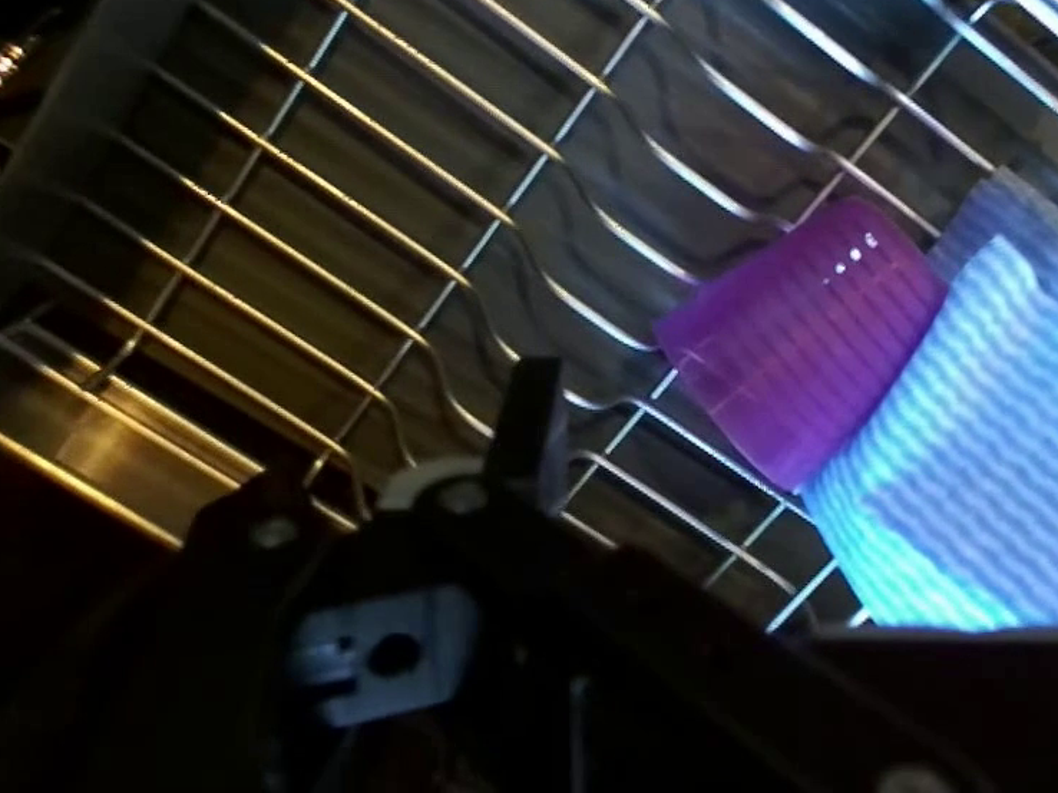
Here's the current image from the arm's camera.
After flipping this image so top swaps with bottom, is the purple cup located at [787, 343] on the right or left?
right
Moving the purple cup the least distance sideways to touch a side border, which border, right or left, would it touch?
right
